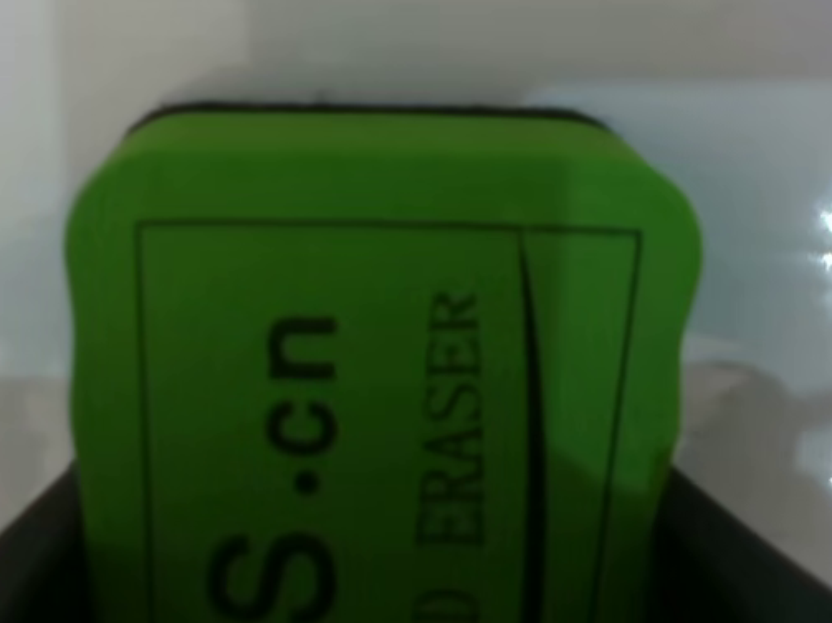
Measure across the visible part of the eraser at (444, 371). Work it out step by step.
Real size ≈ 5.6 cm
Opposite edges: (73, 371), (678, 371)
Apparent size = 678 − 73 = 605 px
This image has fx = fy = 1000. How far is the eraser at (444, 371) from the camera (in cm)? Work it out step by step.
Depth = focal length × real size ÷ apparent size = 1000 × 5.6 ÷ 605 = 9.3 cm
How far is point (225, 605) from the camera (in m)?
0.10
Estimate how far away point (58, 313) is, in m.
0.12
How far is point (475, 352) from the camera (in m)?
0.09
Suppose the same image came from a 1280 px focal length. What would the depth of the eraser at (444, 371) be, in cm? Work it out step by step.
Depth = focal length × real size ÷ apparent size = 1280 × 5.6 ÷ 605 = 11.8 cm
